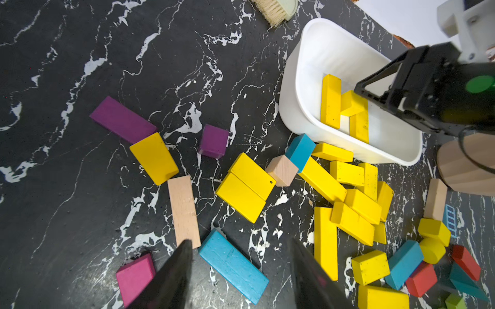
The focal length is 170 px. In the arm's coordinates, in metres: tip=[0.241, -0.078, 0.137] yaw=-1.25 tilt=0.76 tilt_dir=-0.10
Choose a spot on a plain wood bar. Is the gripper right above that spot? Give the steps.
Plain wood bar: pixel (183, 211)
Spot straight below the gripper: (204, 217)
Offset right in the picture: about -0.026 m
Offset up in the picture: about 0.009 m
Picture right, in the arm's axes = (cos(yaw), sin(yaw)) = (cos(-1.25), sin(-1.25)) = (0.315, -0.949)
Picture up, in the arm's axes = (-sin(yaw), cos(yaw)) = (0.949, 0.315)
Move = offset right * picture right + offset up * picture up = -0.026 * (0.315, -0.949) + 0.009 * (0.949, 0.315) = (0.000, 0.028) m
Target = tip + move = (0.241, -0.078) + (0.000, 0.028) = (0.241, -0.050) m
Distance to move = sqrt(0.000^2 + 0.028^2) = 0.028 m
Lined up (within 0.02 m)? 0.028 >= 0.02, so no
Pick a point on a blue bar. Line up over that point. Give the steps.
Blue bar: pixel (233, 266)
Spot straight below the gripper: (204, 217)
Offset right in the picture: about 0.032 m
Offset up in the picture: about -0.050 m
Picture right, in the arm's axes = (cos(yaw), sin(yaw)) = (cos(-1.25), sin(-1.25)) = (0.315, -0.949)
Picture up, in the arm's axes = (-sin(yaw), cos(yaw)) = (0.949, 0.315)
Move = offset right * picture right + offset up * picture up = 0.032 * (0.315, -0.949) + (-0.050) * (0.949, 0.315) = (-0.037, -0.046) m
Target = tip + move = (0.241, -0.078) + (-0.037, -0.046) = (0.204, -0.124) m
Distance to move = sqrt((-0.037)^2 + (-0.046)^2) = 0.059 m
Lined up before the move (within 0.02 m)? 0.059 >= 0.02, so no
